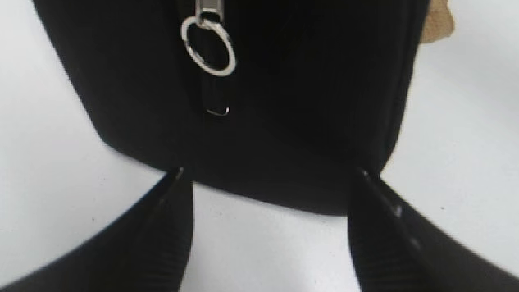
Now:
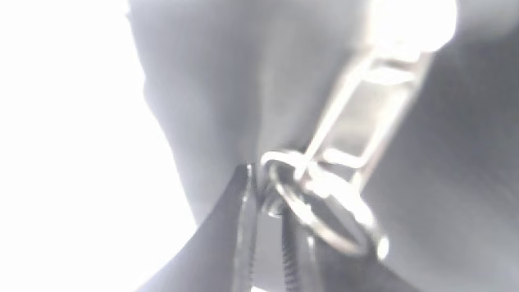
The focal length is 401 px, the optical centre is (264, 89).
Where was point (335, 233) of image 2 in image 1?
on the gripper
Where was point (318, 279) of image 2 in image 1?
on the gripper
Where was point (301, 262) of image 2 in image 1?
on the gripper
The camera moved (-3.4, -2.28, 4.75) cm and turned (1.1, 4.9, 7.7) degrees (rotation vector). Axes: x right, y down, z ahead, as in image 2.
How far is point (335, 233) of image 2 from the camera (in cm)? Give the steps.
Same point in image 1: it moves with the camera, so can't triangulate
Depth ~ 8.3 cm
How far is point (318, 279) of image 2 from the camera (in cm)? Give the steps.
Same point in image 1: it moves with the camera, so can't triangulate
Depth ~ 6.6 cm
